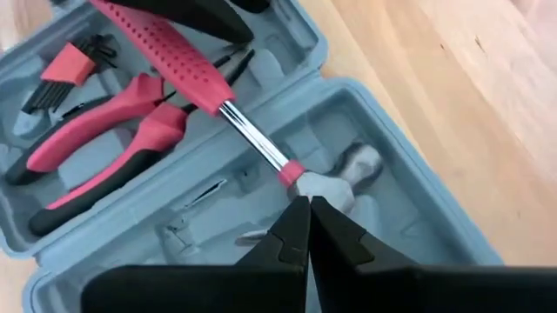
> is the surface at column 481, row 99 closer than 70 millimetres to the camera
nope
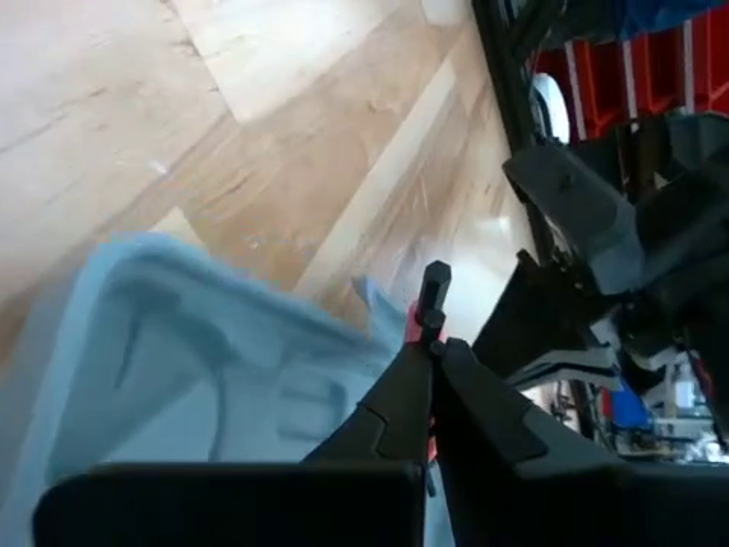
> is the surface at column 436, row 252 closer than 100 millimetres to the camera
nope
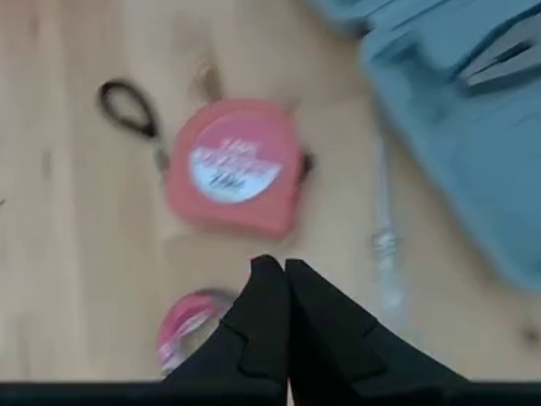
> is the surface at column 531, row 79 closer than 100 millimetres to the camera
nope
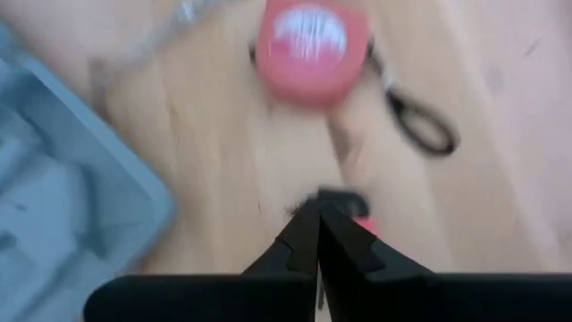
> is the surface at column 196, row 98 closer than 220 millimetres to the camera
yep
